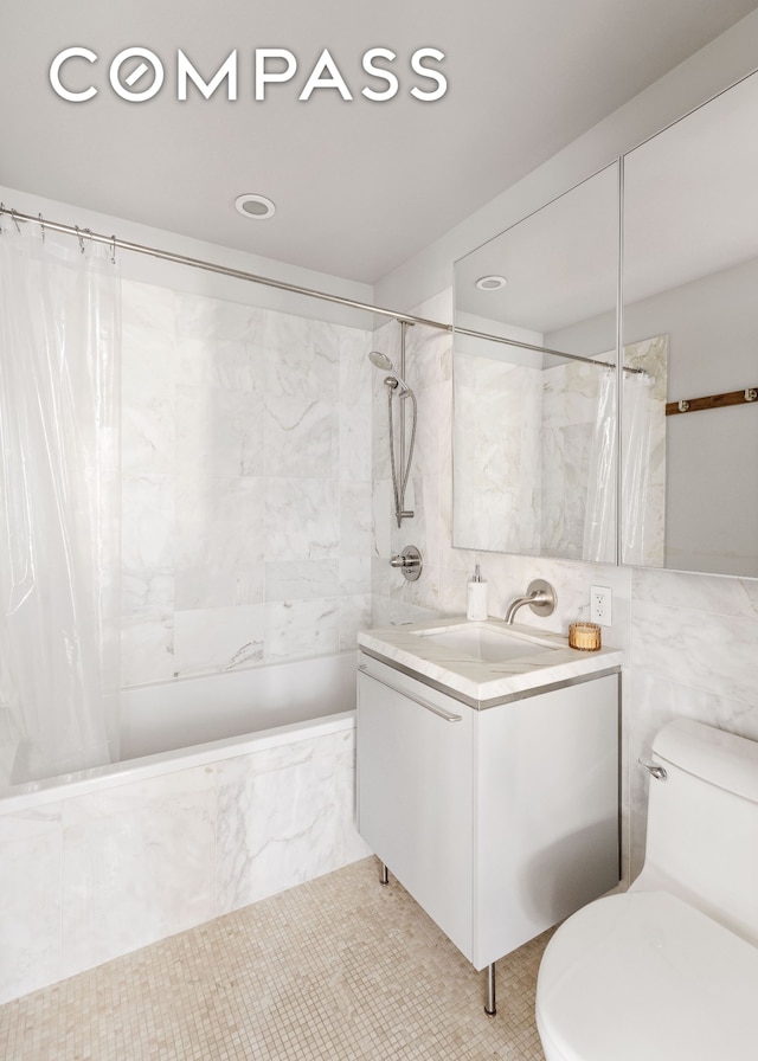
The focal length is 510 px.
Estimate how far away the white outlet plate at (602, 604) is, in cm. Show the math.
Opposite edges: (601, 586), (601, 626)
Actual size: about 12.0 cm
Apparent size = 626 - 586 = 40 px
Depth = focal length * actual size / apparent size = 510 * 12.0 / 40 = 153.0 cm
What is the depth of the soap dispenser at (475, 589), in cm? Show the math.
Opposite edges: (477, 564), (477, 621)
Actual size: about 21.4 cm
Apparent size = 621 - 564 = 57 px
Depth = focal length * actual size / apparent size = 510 * 21.4 / 57 = 191.5 cm
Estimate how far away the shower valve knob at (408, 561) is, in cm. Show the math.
Opposite edges: (392, 556), (419, 579)
Actual size: about 16.5 cm
Apparent size = sqrt((419 - 392)^2 + (579 - 556)^2) = 35 px
Depth = focal length * actual size / apparent size = 510 * 16.5 / 35 = 240.4 cm
